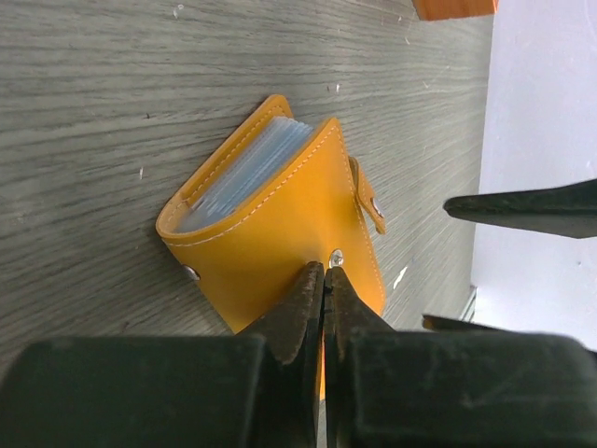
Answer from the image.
Point 578,102 and point 271,228: which of them is farther from the lens? Reply in plain English.
I think point 578,102.
Quick one: depth of point 509,237? Reply in plain English.
53.5 cm or so.
Which is further off, point 392,97 or point 304,344? Reply in plain English.
Point 392,97 is farther.
Which lies at a shorter distance from the camera: point 252,294 or point 499,154? Reply in plain English.
That would be point 252,294.
Give the 3D distance separating point 304,344 and point 509,237. Reply in plain English.
Looks like 54.2 cm.
need distance point 578,102 to point 392,97
Reply in plain English.
Straight line: 33.9 cm.
